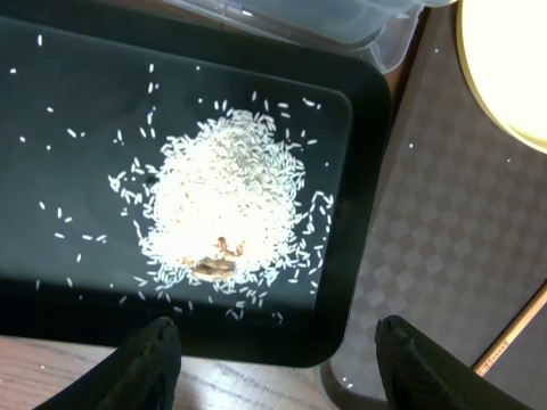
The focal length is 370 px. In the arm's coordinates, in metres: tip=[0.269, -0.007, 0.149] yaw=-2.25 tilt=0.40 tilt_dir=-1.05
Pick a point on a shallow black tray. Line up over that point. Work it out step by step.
Shallow black tray: pixel (2, 309)
Going straight down, the gripper lands at: (240, 236)
Gap right in the picture ~ -0.143 m
Gap up in the picture ~ -0.041 m
Picture right, in the arm's axes = (cos(yaw), sin(yaw)) = (cos(-2.25), sin(-2.25)) = (-0.628, -0.778)
Picture up, in the arm's axes = (-sin(yaw), cos(yaw)) = (0.778, -0.628)
Move = gap right * picture right + gap up * picture up = -0.143 * (-0.628, -0.778) + (-0.041) * (0.778, -0.628) = (0.058, 0.137) m
Target = tip + move = (0.269, -0.007) + (0.058, 0.137) = (0.327, 0.130) m
Distance to move = sqrt(0.058**2 + 0.137**2) = 0.149 m
Lined up before moving (within 0.02 m)? 0.149 >= 0.02, so no
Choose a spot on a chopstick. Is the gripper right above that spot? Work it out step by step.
Chopstick: pixel (486, 360)
Going straight down, the gripper lands at: (240, 236)
Gap right in the picture ~ 0.189 m
Gap up in the picture ~ -0.101 m
Picture right, in the arm's axes = (cos(yaw), sin(yaw)) = (cos(-2.25), sin(-2.25)) = (-0.628, -0.778)
Picture up, in the arm's axes = (-sin(yaw), cos(yaw)) = (0.778, -0.628)
Move = gap right * picture right + gap up * picture up = 0.189 * (-0.628, -0.778) + (-0.101) * (0.778, -0.628) = (-0.197, -0.084) m
Target = tip + move = (0.269, -0.007) + (-0.197, -0.084) = (0.072, -0.091) m
Distance to move = sqrt((-0.197)**2 + (-0.084)**2) = 0.214 m
Lined up (within 0.02 m)? 0.214 >= 0.02, so no
